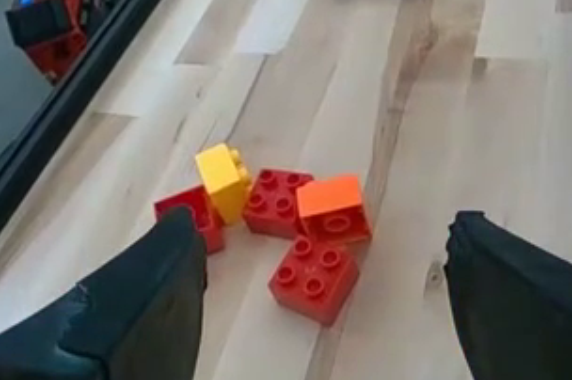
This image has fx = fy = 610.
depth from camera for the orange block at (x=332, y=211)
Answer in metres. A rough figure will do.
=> 0.30 m
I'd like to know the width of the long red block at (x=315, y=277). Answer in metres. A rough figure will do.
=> 0.04 m
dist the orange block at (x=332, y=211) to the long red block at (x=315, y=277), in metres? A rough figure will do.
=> 0.03 m
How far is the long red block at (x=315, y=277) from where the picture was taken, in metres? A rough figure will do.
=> 0.29 m
